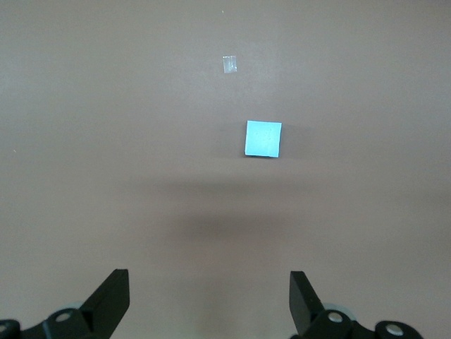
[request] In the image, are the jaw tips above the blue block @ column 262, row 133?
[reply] no
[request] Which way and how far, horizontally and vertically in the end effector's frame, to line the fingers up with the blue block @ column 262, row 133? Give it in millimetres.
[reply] 74 mm right, 103 mm up
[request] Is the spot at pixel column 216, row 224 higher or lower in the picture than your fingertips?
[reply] higher
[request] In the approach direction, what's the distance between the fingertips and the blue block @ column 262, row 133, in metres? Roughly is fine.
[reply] 0.35 m
